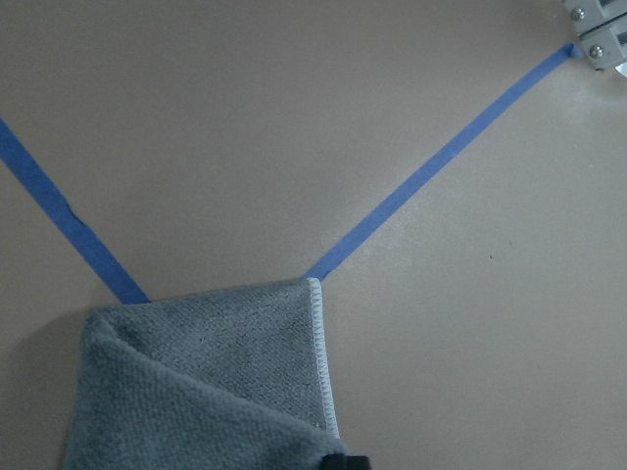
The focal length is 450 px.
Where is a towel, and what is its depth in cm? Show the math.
Pixel: (179, 354)
Opposite edges: (79, 374), (328, 374)
Span in the image = 328 − 79 = 249 px
True span ≈ 12.4 cm
Depth = focal length × true span ÷ span in the image = 450 × 12.4 ÷ 249 = 22.4 cm
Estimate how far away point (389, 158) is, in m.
0.277
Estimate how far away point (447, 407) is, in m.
0.283
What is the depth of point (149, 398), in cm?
17.7
